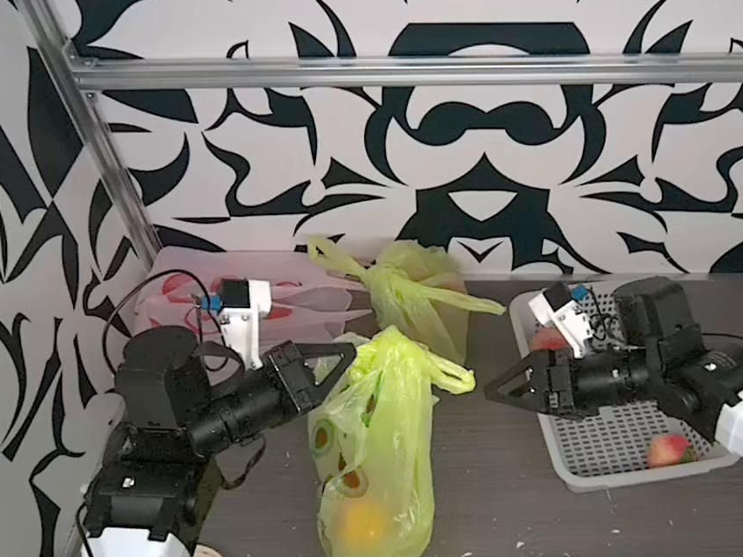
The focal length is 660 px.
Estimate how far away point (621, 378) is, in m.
0.663
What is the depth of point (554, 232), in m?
1.204
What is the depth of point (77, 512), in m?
0.496
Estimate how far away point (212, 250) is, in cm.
120.2
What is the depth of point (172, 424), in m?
0.518
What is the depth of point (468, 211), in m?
1.166
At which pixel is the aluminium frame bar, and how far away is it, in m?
(581, 70), 0.943 m
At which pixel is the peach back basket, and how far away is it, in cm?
(665, 450), 93.0 cm
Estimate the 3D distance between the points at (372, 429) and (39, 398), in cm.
53.1
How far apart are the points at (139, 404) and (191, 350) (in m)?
0.055
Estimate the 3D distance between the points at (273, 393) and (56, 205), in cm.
57.9
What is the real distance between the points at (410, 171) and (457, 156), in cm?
8.3
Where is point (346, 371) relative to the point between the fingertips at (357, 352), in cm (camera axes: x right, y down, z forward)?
-0.9, 1.9, -1.3
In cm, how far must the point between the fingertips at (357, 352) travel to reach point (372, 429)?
8.2
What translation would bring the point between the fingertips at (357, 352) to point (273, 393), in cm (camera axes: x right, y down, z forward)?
-6.6, 3.7, -7.7
